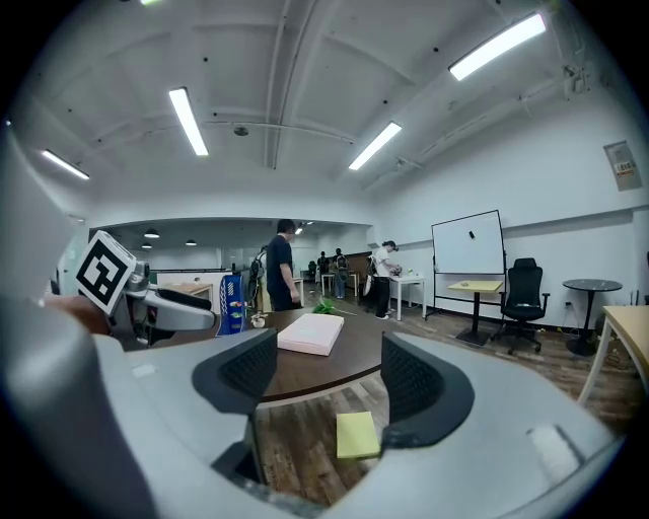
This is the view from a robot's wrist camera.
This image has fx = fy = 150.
What distance is the spot at pixel <233, 143> from the camera at? In feet, please. Digits only.
=> 7.7
Of the spot at pixel <460, 226> and the spot at pixel <355, 389>, which has the smaller depth?
=> spot at pixel <355, 389>
Quick check: how far is the spot at pixel <460, 226> from the spot at pixel <448, 279>? In feet, please. Digits only.
=> 3.1
Looking at this photo, is the spot at pixel <448, 279> farther from the camera than the spot at pixel <339, 281>?
=> No
Report the depth value at the spot at pixel <311, 274>. In feet, please. Digits only.
=> 19.1
What's the depth to the spot at pixel <291, 170>? In feet, please. Digits only.
=> 10.9
